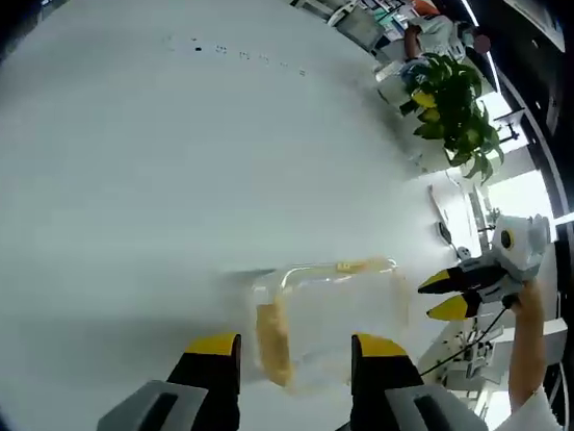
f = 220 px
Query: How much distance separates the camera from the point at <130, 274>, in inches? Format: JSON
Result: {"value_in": 6}
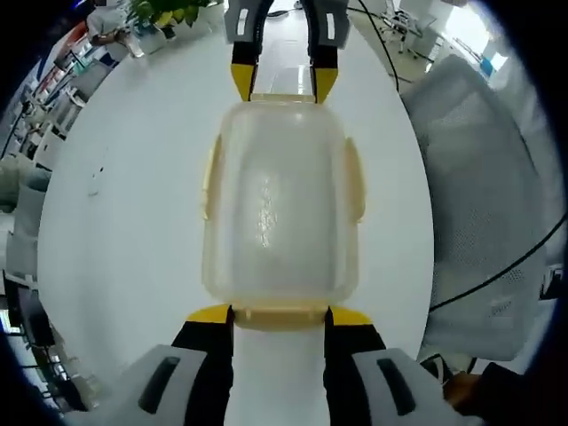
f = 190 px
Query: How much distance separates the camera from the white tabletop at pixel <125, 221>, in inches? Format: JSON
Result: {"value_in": 9}
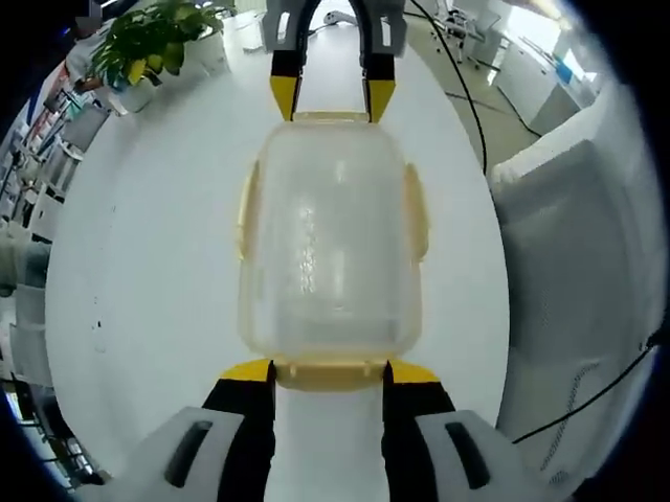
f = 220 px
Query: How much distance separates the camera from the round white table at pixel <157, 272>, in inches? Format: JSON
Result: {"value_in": 9}
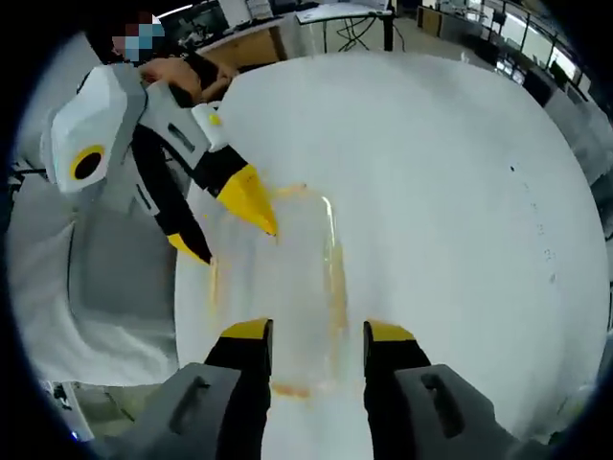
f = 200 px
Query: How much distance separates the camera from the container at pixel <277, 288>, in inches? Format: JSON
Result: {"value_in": 9}
